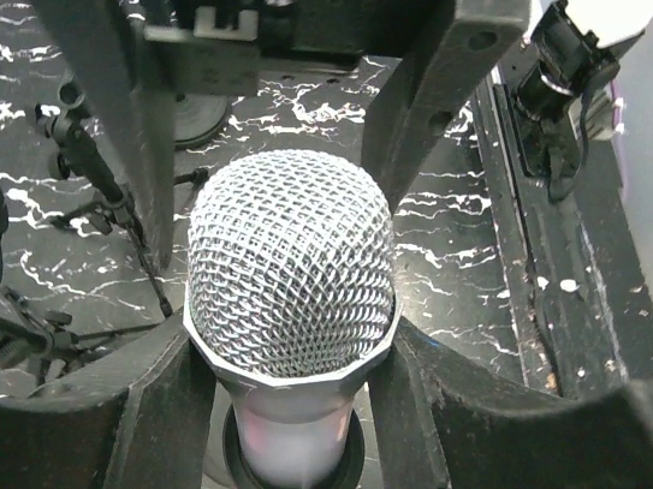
distance camera to the spot at pixel (384,35) ... 154 millimetres.
depth at the spot at pixel (313,124) ... 550 millimetres.
the spot at pixel (295,483) range from camera ... 133 millimetres.
the spot at pixel (487,0) distance from viewpoint ... 123 millimetres.
